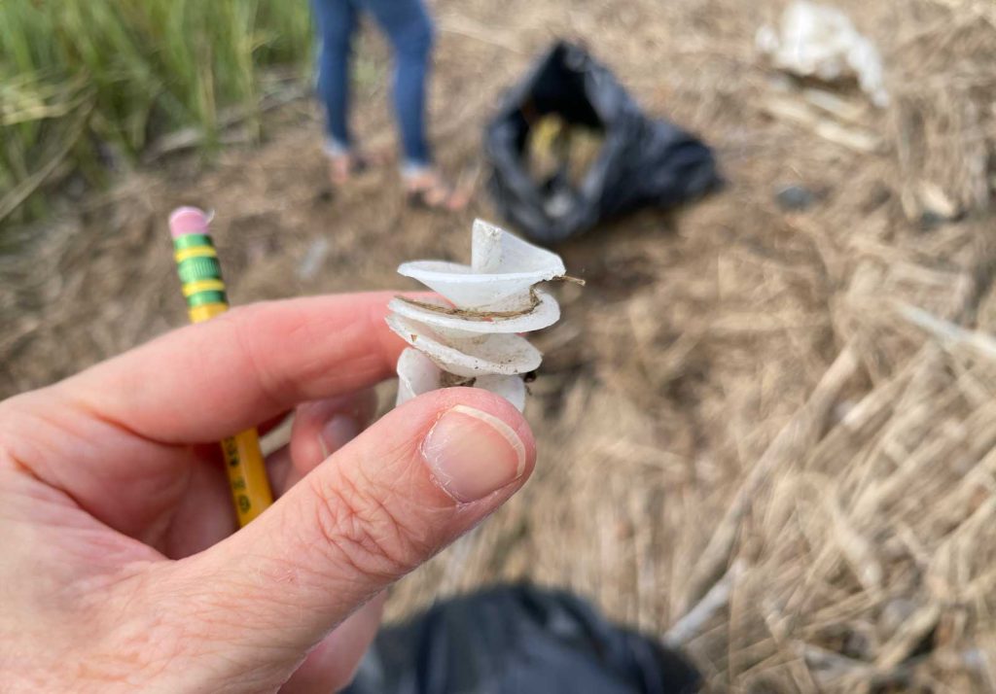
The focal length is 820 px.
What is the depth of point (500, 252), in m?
0.128
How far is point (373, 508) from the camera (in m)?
0.125
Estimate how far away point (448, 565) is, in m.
0.249
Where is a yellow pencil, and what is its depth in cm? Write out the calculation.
Pixel: (205, 309)
Edges: (184, 207), (256, 515)
Size in pixels = sqrt((256 - 184)^2 + (515 - 207)^2) = 316 px
Physical size ≈ 6.6 cm
Distance = focal length * physical size / size in pixels = 820 * 6.6 / 316 = 17.1 cm
